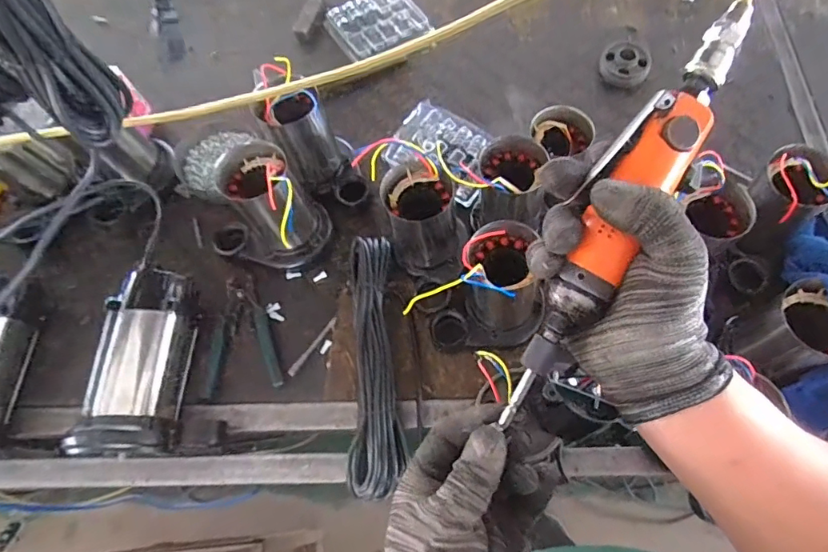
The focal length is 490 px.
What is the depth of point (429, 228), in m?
0.632
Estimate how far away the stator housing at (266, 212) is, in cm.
68.9
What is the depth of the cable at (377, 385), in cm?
66.3
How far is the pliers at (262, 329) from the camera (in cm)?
71.0
